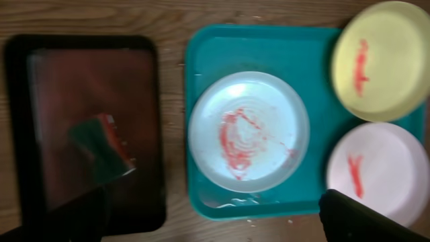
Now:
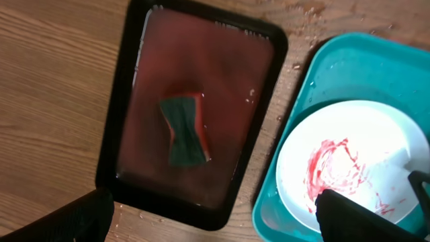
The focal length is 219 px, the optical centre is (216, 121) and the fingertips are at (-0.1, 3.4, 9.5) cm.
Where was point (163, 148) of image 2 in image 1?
[86, 173]
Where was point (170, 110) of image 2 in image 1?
[81, 136]
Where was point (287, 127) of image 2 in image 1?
[189, 115]
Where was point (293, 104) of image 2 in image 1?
[186, 95]
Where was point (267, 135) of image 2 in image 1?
[177, 128]
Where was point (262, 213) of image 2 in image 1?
[201, 197]
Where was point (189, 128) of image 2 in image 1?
[102, 145]
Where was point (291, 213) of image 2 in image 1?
[224, 187]
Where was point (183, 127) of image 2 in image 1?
[95, 146]
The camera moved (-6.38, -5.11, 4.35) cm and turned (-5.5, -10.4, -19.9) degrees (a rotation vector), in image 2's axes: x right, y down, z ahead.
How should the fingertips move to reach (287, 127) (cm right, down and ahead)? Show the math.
Match in image 1: (189, 115)
Lens distortion: small
With the camera's turn undone = (189, 115) rotated by (5.5, 10.4, 19.9) degrees = (235, 92)
Disparity in x = 235 - 287 = -52 px
Pixels from centre = 235 - 216 = 19 px
Depth = (focal length * move right - pixels from centre * move ahead) / disparity = (219 * (-6.38) - 19 * 4.35) / (-52) = (-1397.22 - 82.65) / (-52) = -1479.87 / (-52) = 28.5 cm
Right of the camera: about 9.4 cm
Down from the camera: about 0.8 cm
From the fingertips = (right, down, depth) - fingertips = (9.4, 0.8, 28.5) - (-0.1, 3.4, 9.5) = (9.5, -2.6, 19.0) cm
Would closing now pinch that exact spot? no
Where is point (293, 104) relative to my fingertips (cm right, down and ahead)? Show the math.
Match in image 1: (186, 95)
Lens distortion: small
With the camera's turn undone = (186, 95) rotated by (5.5, 10.4, 19.9) degrees = (239, 72)
Disparity in x = 239 - 293 = -54 px
Pixels from centre = 239 - 216 = 23 px
Depth = (focal length * move right - pixels from centre * move ahead) / disparity = (219 * (-6.38) - 23 * 4.35) / (-54) = (-1397.22 - 100.05) / (-54) = -1497.27 / (-54) = 27.7 cm
Right of the camera = (x - centre x) * depth / focal length = (293 - 216) * 27.7 / 219 = 9.7 cm
Down from the camera = (y - centre y) * depth / focal length = (104 - 121) * 27.7 / 219 = -2.2 cm
From the fingertips = (right, down, depth) - fingertips = (9.7, -2.2, 27.7) - (-0.1, 3.4, 9.5) = (9.8, -5.6, 18.2) cm
Would closing now pinch that exact spot? no
